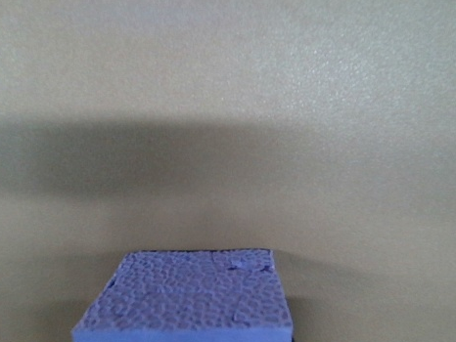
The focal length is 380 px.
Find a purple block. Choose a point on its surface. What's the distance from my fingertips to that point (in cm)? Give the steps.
Where the fingertips would meet: pixel (198, 322), depth ≈ 16.4 cm
Purple block: pixel (203, 311), depth ≈ 11.7 cm
Forward = object depth - fingertip depth = 11.7 - 16.4 = -4.7 cm
Right of the fingertips ≈ 0.4 cm
Down from the fingertips ≈ -2.1 cm
Total distance = sqrt(forward^2 + right^2 + down^2) = sqrt((-4.7)^2 + 0.4^2 + (-2.1)^2) = 5.2 cm
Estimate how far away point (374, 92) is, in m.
0.141
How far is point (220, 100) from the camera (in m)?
0.145
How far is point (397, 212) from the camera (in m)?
0.150
